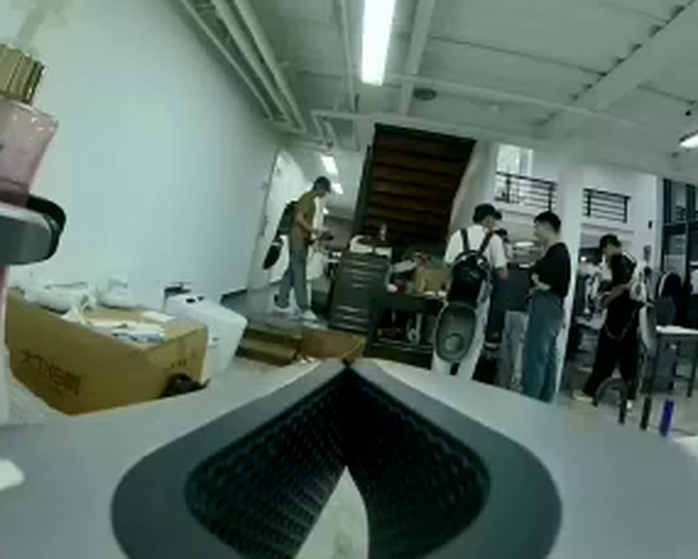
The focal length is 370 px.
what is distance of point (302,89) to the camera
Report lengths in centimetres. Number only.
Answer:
375.8
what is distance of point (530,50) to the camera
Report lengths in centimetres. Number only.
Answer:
224.3
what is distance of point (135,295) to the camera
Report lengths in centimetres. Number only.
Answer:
241.9
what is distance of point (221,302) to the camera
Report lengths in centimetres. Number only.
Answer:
400.9
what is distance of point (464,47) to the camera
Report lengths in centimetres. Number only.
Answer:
240.4
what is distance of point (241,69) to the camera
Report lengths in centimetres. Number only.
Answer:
270.2
